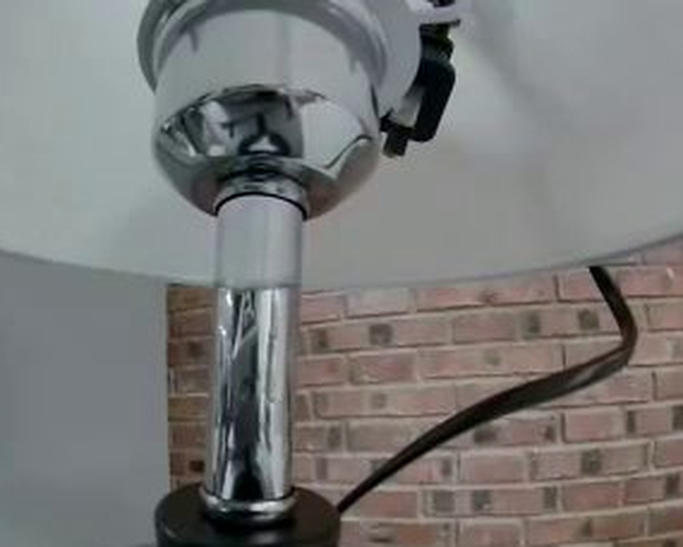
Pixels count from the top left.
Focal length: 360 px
[request] So how far is the chrome column at (248, 349) from the surface at (34, 459)? Roughly is fine.
[reply] approx. 0.43 meters
[request] From the camera, how far is the surface at (27, 377)? Roughly is fine.
[reply] approx. 0.30 meters
[request] The chrome column at (248, 349) is how far from the camera? Roughly is fine.
[reply] approx. 0.07 meters
